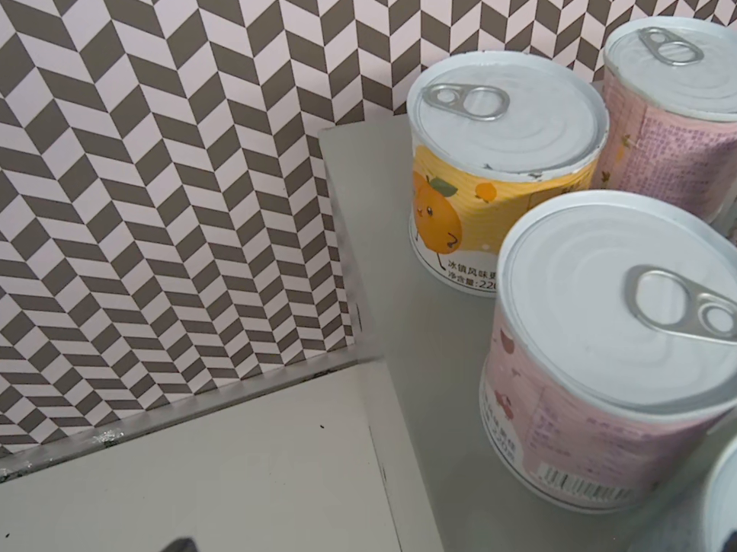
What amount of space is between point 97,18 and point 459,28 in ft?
0.798

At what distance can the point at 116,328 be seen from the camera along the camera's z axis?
51.6cm

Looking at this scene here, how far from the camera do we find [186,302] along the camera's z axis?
51.8 cm

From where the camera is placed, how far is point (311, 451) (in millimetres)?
542

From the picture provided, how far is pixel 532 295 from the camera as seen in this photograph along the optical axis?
5.30 inches

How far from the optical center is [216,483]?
1.750ft

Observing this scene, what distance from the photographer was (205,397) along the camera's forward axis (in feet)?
1.991

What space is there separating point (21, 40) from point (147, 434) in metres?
0.372

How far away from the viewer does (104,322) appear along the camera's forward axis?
19.91 inches

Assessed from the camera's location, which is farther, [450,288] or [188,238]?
[188,238]

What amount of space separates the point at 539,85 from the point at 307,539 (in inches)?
17.35

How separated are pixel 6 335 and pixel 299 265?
0.248 metres

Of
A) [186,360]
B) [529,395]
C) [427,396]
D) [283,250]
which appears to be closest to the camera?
[529,395]

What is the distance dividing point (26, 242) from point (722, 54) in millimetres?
475

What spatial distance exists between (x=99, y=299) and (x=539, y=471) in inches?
17.37

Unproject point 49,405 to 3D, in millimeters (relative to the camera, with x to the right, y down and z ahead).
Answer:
(-308, 121, 561)

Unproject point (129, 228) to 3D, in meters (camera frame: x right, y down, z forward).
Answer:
(-0.187, -0.035, 0.447)

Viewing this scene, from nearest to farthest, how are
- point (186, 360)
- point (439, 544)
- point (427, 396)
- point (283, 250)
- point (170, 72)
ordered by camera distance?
1. point (439, 544)
2. point (427, 396)
3. point (170, 72)
4. point (283, 250)
5. point (186, 360)

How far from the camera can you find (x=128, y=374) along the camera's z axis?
563 millimetres

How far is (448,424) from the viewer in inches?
7.00

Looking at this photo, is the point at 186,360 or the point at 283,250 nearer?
the point at 283,250

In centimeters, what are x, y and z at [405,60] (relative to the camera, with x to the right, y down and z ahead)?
(3.4, -15.8, 40.0)

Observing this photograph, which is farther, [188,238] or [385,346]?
[188,238]
